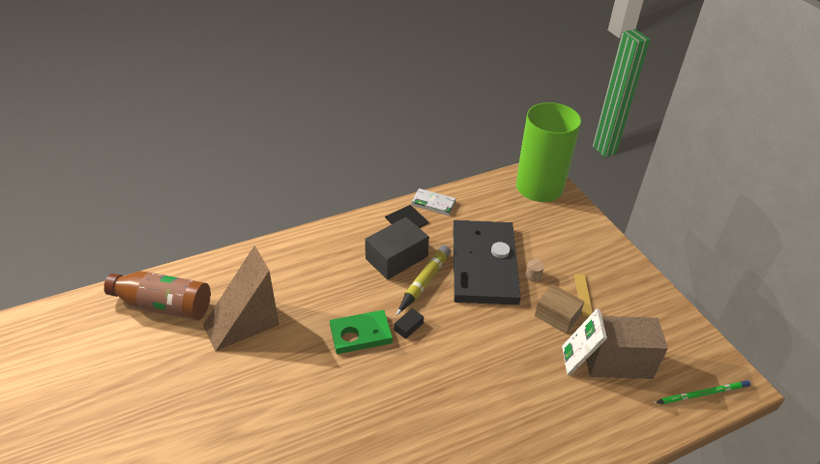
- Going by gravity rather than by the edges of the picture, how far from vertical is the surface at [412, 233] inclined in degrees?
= 90
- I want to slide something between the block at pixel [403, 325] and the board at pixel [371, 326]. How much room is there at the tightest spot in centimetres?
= 0.7
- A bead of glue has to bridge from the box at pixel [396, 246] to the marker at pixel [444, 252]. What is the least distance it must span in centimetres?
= 1.0
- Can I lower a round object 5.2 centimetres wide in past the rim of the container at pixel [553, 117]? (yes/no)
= Yes
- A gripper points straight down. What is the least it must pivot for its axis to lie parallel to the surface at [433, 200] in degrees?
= 90
